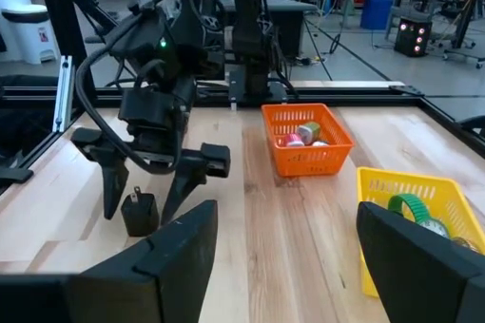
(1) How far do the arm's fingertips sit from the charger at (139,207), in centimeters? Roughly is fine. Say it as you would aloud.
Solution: Twenty-seven centimetres.
